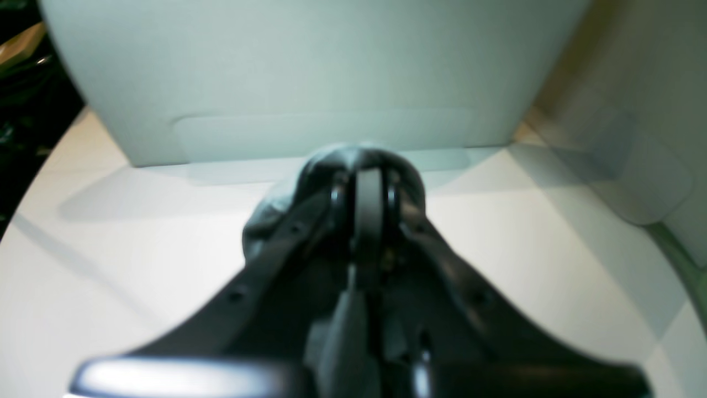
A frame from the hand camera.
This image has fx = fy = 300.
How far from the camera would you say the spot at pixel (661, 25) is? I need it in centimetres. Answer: The spot at pixel (661, 25) sits about 46.1 centimetres away.
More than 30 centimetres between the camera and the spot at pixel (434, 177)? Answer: Yes.
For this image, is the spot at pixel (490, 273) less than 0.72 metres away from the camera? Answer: Yes.
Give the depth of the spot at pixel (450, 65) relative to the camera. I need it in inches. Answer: Roughly 18.5 inches.
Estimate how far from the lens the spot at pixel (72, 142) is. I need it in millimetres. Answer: Around 629 millimetres.
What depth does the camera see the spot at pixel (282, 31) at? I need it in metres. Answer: Roughly 0.404 metres from the viewpoint.
